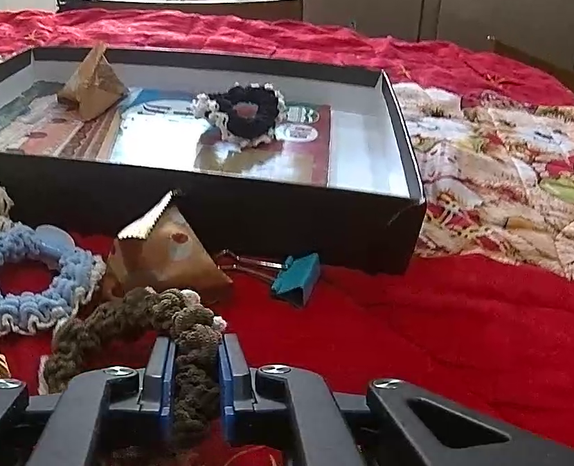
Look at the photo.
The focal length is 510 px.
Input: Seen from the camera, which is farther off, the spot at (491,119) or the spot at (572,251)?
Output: the spot at (491,119)
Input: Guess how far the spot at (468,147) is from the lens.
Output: 386 millimetres
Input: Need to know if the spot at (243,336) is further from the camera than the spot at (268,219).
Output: no
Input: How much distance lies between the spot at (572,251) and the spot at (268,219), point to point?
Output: 194 millimetres
